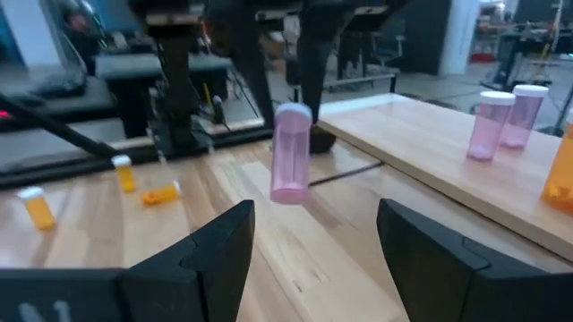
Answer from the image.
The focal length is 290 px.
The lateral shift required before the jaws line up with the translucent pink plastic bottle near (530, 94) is 22.2 cm right.
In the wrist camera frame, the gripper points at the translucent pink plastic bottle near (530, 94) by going up.
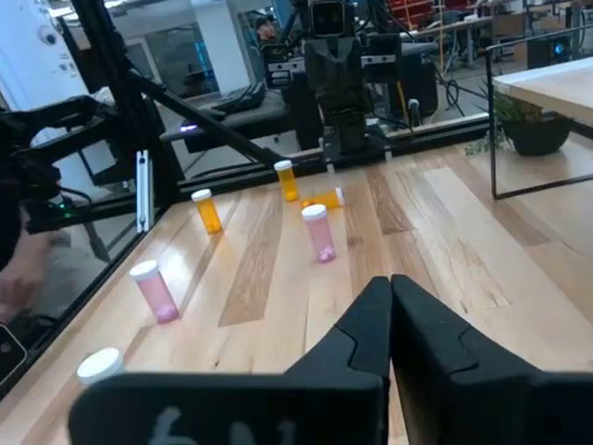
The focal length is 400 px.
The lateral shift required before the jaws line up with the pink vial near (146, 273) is 20.7 cm left.
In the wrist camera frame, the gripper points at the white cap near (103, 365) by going down.
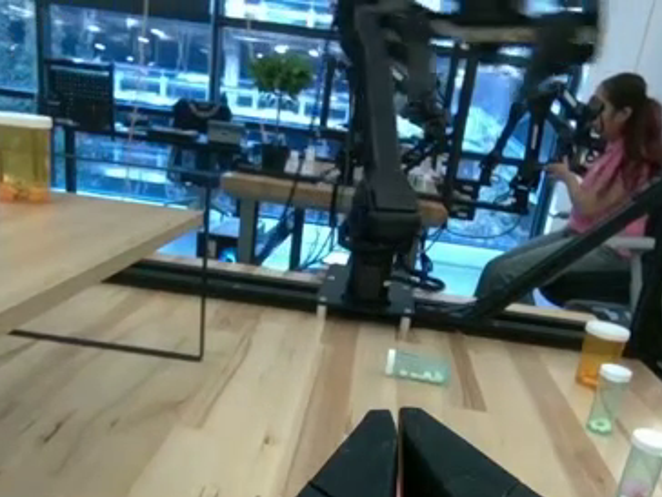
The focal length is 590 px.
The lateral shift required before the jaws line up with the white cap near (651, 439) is 20.5 cm right.
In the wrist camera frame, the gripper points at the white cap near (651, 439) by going down.
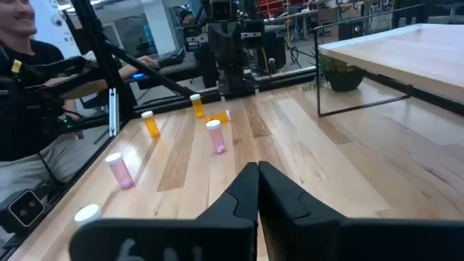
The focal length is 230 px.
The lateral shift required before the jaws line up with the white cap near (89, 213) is 18.0 cm left.
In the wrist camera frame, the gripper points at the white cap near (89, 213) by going down.
